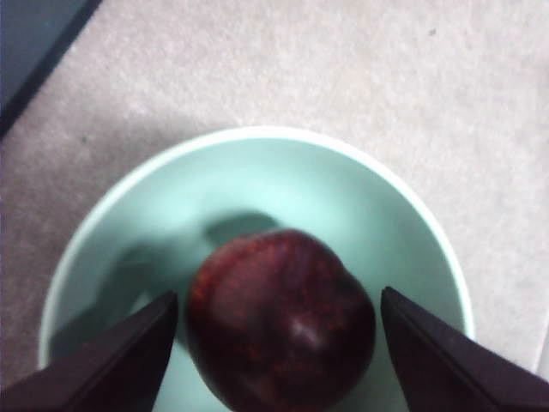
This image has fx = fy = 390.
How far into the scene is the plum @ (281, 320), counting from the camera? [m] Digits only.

0.104

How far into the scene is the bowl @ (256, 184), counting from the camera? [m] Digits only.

0.152

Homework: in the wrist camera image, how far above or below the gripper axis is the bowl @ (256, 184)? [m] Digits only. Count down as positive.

-0.026

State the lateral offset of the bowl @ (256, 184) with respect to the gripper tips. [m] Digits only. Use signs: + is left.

0.010

